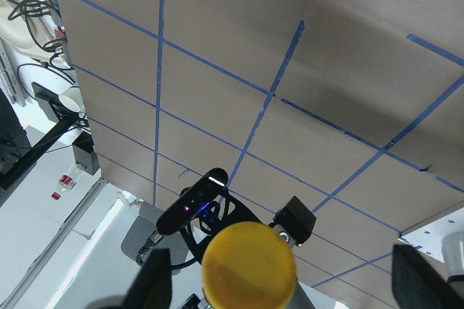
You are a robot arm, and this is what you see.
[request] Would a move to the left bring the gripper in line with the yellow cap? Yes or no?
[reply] Yes.
